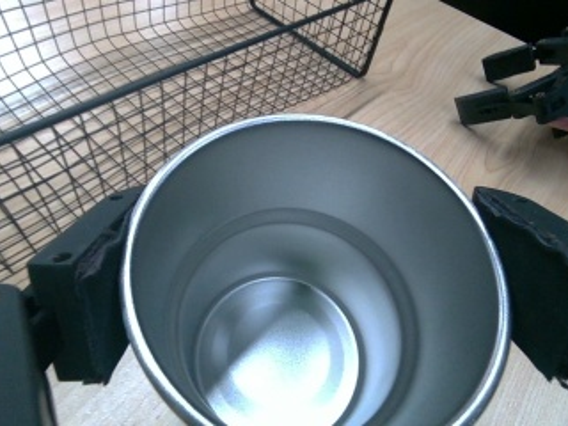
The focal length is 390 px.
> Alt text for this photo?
A robot gripper's view into an empty metal cup on a wooden surface, beside a black wire basket.
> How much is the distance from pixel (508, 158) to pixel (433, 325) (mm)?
266 mm
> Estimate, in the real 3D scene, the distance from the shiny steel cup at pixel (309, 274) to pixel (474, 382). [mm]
60 mm
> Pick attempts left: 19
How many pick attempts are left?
19 pick attempts
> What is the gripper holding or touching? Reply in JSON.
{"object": "metal cup"}
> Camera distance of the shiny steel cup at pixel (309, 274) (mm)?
121 mm
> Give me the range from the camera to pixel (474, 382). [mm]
67 mm
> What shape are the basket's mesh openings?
The openings in the wire mesh are roughly square or rectangular.
